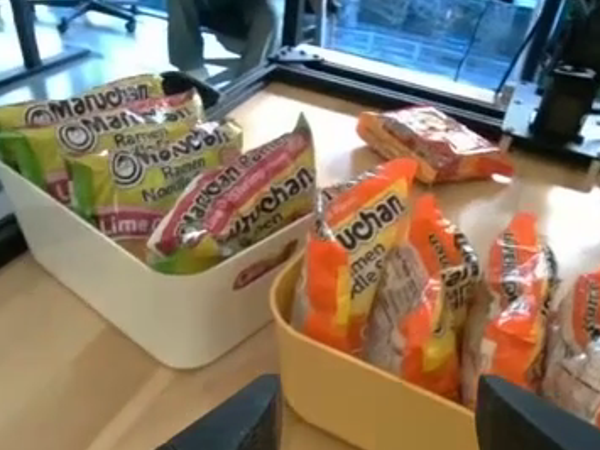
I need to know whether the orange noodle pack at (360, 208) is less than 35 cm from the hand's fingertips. yep
